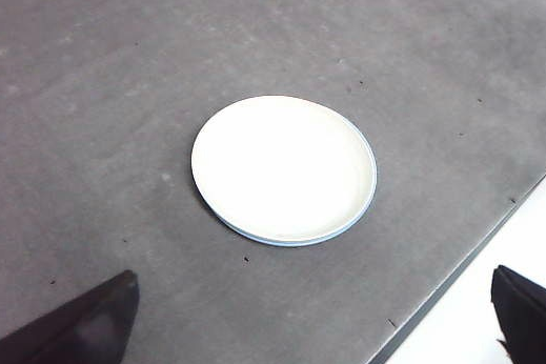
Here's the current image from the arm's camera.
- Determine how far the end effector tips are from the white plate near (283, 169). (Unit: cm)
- ~43.7 cm
